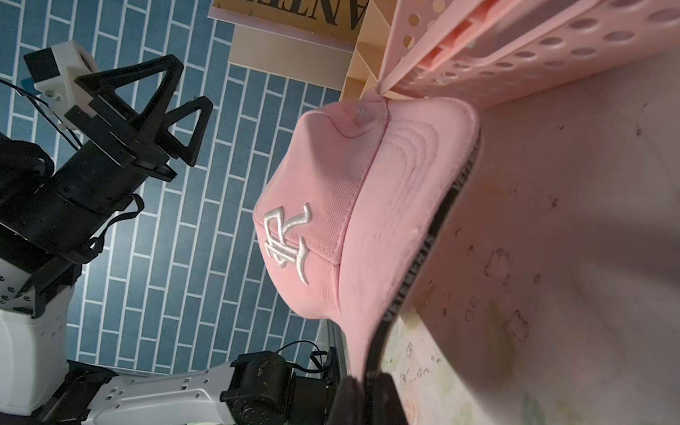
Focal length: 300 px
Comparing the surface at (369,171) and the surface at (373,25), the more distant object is the surface at (373,25).
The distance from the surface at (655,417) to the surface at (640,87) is 108 millimeters.
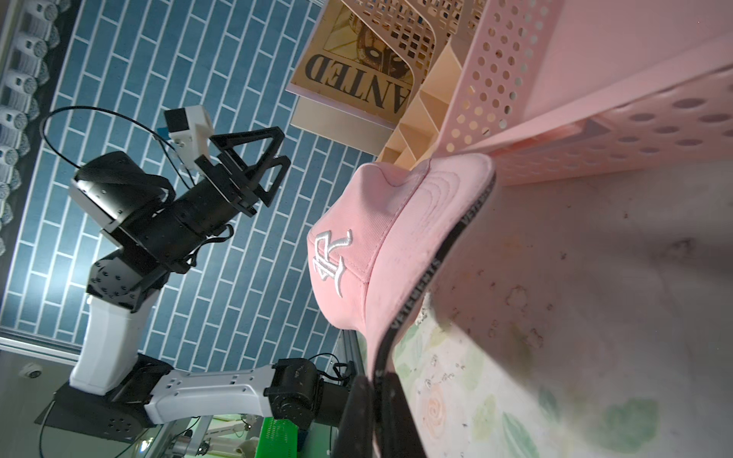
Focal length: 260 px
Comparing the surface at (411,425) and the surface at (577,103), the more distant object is the surface at (577,103).
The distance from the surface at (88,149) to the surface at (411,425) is 909 millimeters.
